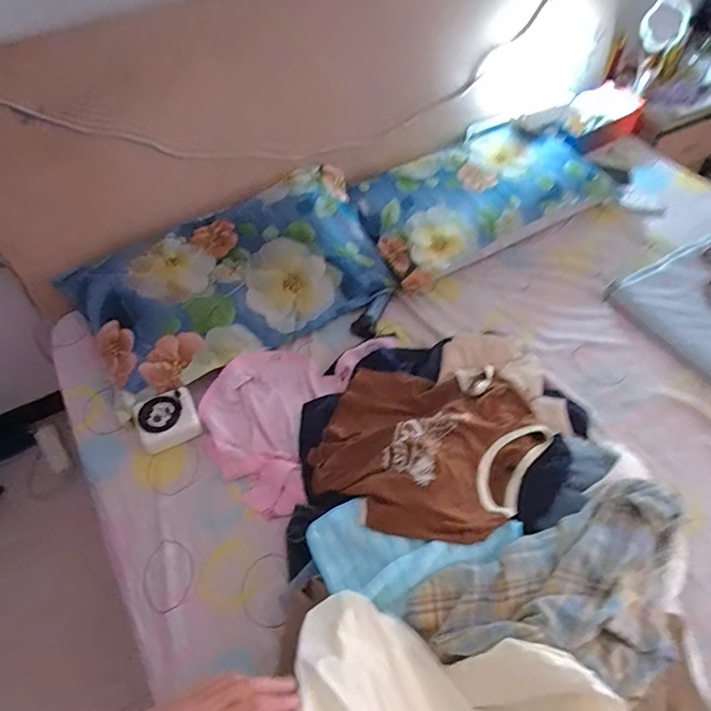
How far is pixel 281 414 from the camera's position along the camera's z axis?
3.300 ft

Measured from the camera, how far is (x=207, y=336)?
1080mm

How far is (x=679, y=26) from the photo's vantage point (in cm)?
181.3

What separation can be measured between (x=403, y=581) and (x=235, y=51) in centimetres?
109.8

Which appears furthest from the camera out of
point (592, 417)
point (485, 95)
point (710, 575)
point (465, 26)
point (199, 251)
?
point (485, 95)

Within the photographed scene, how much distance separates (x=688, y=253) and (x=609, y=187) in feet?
0.989

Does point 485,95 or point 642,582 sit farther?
point 485,95

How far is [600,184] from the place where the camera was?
1432mm

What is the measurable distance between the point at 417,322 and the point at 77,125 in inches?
34.82

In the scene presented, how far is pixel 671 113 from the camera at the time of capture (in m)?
1.807

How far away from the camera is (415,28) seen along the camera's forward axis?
4.090 feet

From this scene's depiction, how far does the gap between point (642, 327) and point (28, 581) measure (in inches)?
73.14

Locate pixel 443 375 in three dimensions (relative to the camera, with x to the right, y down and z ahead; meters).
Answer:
(0.188, 0.042, 1.044)

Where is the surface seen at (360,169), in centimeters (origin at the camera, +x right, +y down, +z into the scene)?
(1.4, -54.9, 144.7)

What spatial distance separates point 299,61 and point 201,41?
0.727 ft

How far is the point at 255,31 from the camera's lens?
3.389 ft

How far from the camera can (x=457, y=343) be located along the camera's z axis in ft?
3.592

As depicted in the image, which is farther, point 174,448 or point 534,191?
point 534,191

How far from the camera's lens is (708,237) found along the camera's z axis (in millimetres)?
1320

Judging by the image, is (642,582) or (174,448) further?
(174,448)

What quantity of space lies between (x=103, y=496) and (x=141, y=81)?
90.0cm

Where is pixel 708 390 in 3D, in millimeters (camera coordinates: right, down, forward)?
(780, 77, 1083)

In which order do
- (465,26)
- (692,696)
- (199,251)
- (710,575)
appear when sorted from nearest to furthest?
(692,696), (710,575), (199,251), (465,26)
